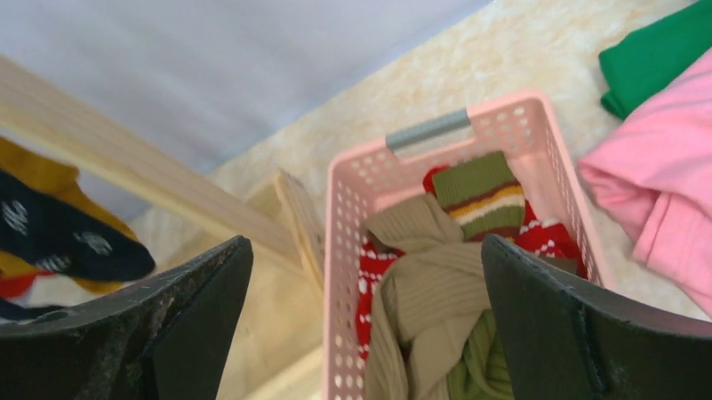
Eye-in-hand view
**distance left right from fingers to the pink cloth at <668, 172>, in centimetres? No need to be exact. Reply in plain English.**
The TCP must translate sideways to align with the pink cloth at <668, 172>, by 22 centimetres right.

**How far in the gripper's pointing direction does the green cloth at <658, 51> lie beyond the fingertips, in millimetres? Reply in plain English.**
The remaining forward travel before the fingers are even with the green cloth at <658, 51> is 232 millimetres.

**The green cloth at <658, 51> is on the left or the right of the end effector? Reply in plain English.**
Horizontally, the green cloth at <658, 51> is offset from the gripper to the right.

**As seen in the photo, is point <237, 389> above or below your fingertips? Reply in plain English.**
Point <237, 389> appears below the fingertips in the photo.

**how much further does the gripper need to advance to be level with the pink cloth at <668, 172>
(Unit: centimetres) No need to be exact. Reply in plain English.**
The approach depth from the fingertips to the pink cloth at <668, 172> is about 11 centimetres.

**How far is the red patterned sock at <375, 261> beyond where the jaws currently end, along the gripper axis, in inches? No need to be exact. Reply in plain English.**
Depth-wise, along the approach, the red patterned sock at <375, 261> lies in front of the fingers by 4 inches.

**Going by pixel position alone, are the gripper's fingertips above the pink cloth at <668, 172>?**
No.

